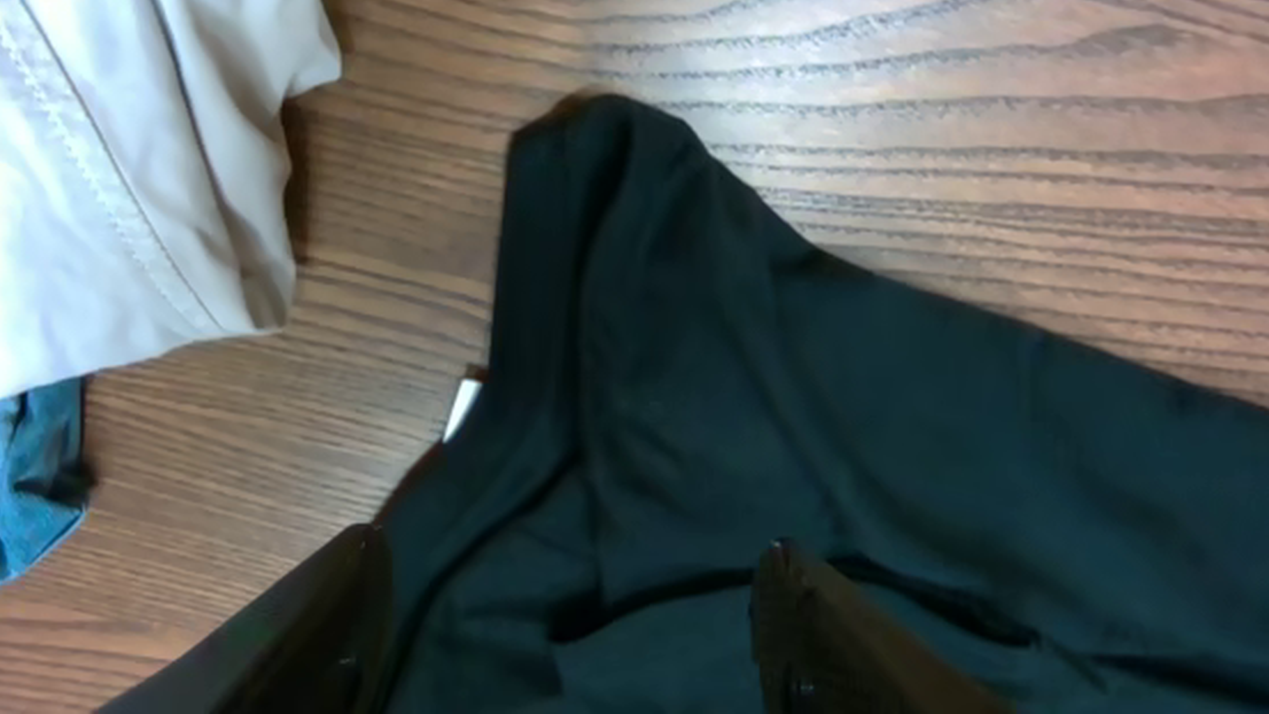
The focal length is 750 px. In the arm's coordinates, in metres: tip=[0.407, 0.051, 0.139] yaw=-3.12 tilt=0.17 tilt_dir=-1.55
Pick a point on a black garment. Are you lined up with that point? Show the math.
Black garment: at (742, 396)
Spot straight below the gripper: (575, 283)
Offset right in the picture ~ 0.054 m
Offset up in the picture ~ -0.037 m
Picture right, in the arm's axes = (cos(yaw), sin(yaw)) = (cos(-3.12), sin(-3.12)) = (-1.000, -0.022)
Picture up, in the arm's axes = (-sin(yaw), cos(yaw)) = (0.022, -1.000)
Move = offset right * picture right + offset up * picture up = 0.054 * (-1.000, -0.022) + (-0.037) * (0.022, -1.000) = (-0.055, 0.036) m
New position = tip + move = (0.407, 0.051) + (-0.055, 0.036) = (0.352, 0.087) m
Length of the move = sqrt((-0.055)**2 + 0.036**2) = 0.066 m
Lined up (within 0.02 m)? 0.066 >= 0.02, so no
